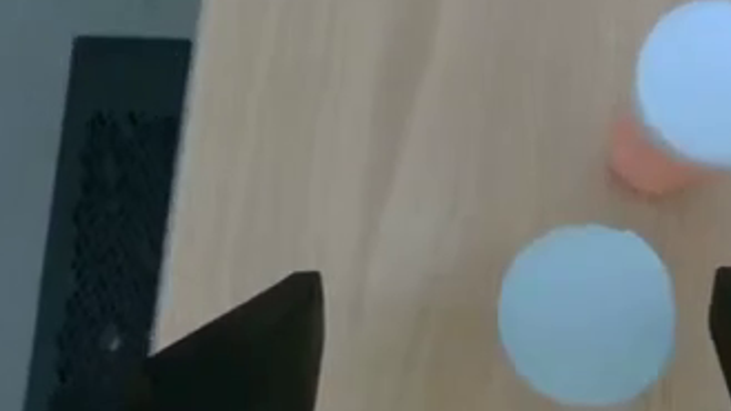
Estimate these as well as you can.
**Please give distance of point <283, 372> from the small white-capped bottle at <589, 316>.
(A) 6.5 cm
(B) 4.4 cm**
B

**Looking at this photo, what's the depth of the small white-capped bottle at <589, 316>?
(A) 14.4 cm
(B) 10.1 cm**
B

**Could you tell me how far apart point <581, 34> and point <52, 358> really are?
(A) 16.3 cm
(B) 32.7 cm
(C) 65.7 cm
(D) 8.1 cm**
C

